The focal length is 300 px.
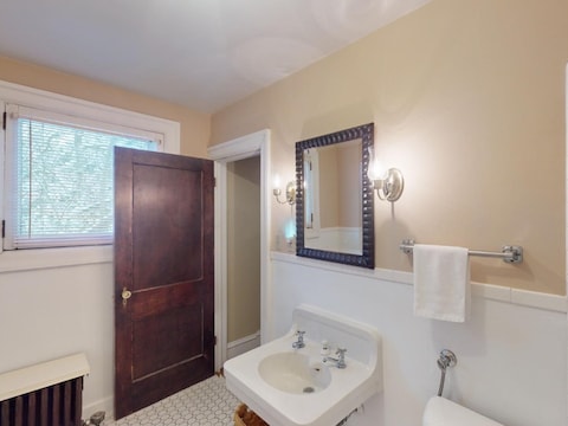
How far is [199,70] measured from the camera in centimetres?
203

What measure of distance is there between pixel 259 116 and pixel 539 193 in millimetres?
1834

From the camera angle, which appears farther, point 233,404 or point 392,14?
point 233,404

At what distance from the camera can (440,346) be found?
121 cm

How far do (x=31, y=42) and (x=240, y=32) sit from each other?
1192 mm

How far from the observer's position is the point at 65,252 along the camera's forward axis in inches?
87.6

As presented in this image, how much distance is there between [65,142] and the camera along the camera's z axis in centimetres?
225

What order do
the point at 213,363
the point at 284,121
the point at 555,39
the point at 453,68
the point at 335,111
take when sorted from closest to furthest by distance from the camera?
the point at 555,39
the point at 453,68
the point at 335,111
the point at 284,121
the point at 213,363

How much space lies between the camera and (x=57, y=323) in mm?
2206

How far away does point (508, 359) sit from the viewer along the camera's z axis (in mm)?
1011

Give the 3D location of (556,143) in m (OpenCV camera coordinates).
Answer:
(0.93, -0.24, 0.90)

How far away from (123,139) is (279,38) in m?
1.55

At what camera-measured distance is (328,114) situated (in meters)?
1.73

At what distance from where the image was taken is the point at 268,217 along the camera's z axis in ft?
7.23

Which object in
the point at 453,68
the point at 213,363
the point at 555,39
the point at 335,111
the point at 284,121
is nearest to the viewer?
the point at 555,39

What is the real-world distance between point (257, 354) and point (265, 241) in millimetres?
783

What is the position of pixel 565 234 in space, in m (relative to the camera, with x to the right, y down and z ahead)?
(0.95, 0.07, 0.89)

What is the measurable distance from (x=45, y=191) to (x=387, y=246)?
223cm

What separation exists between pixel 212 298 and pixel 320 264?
53.6 inches

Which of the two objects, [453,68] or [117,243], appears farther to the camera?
[117,243]

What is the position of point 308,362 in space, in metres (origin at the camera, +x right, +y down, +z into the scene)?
(0.15, 0.85, 1.68)

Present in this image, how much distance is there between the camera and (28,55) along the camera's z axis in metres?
2.00

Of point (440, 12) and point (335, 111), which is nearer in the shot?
point (440, 12)
